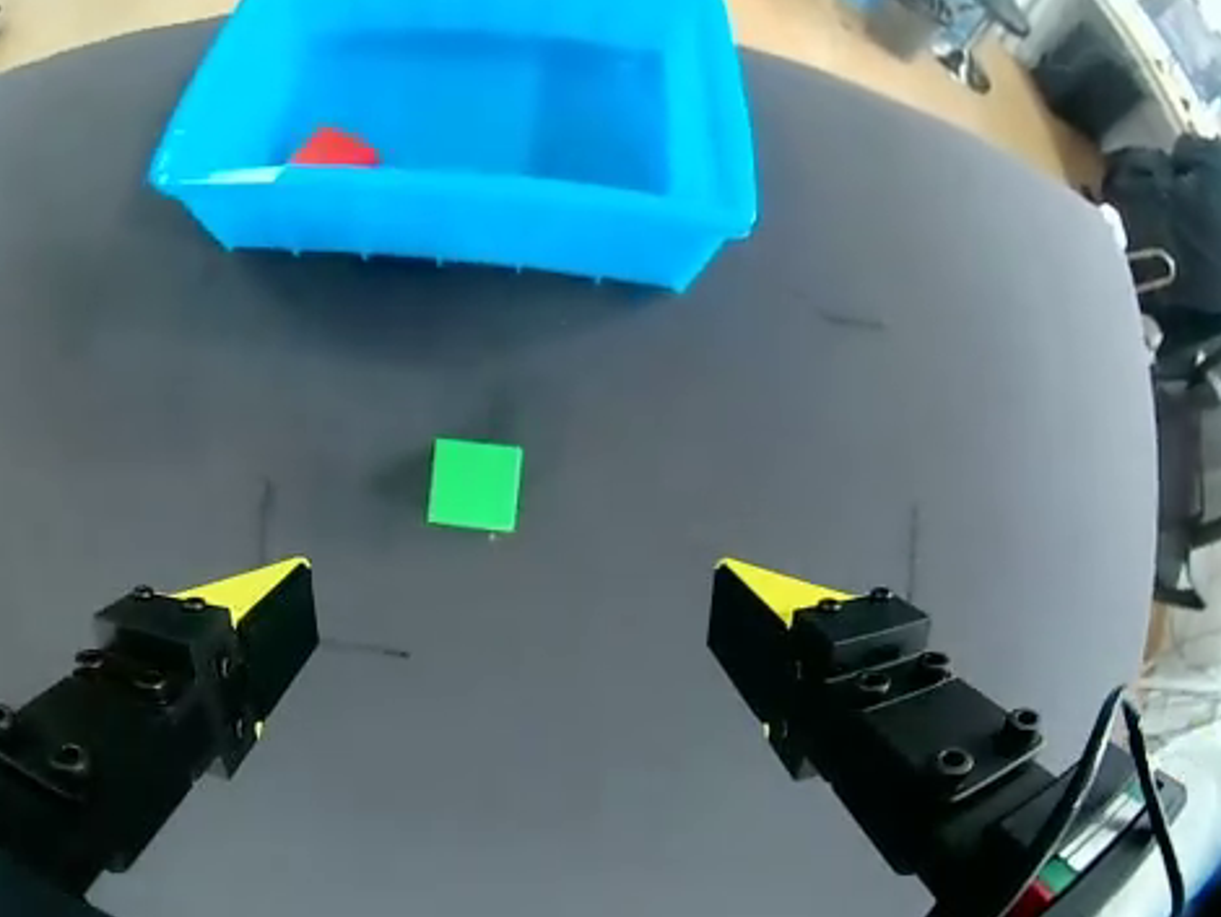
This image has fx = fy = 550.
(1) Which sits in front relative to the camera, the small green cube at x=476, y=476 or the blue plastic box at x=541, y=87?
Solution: the small green cube
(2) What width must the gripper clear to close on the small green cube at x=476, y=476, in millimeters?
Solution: 30 mm
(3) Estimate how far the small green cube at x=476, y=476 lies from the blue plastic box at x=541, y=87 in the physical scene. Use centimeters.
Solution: 20.2 cm
